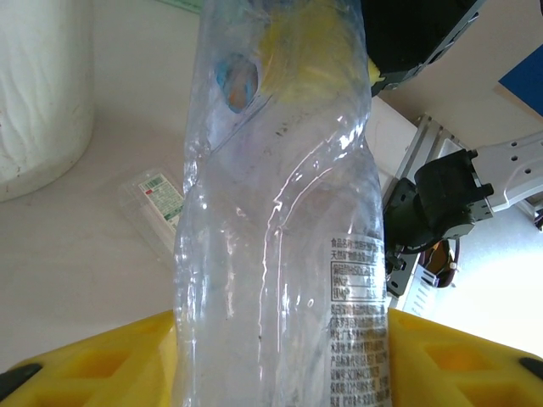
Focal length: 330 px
- Estimate the distance that separates the spot at [408, 53] and the bottle @ [280, 212]. Answer in centimetres. Number only.
= 11.9
- At what distance from the camera does the bottle @ [280, 212] appear in centimetres? Number only.
= 7.8
- Nearer to camera: the spot at [67, 304], or the spot at [372, 72]?
= spot at [372, 72]
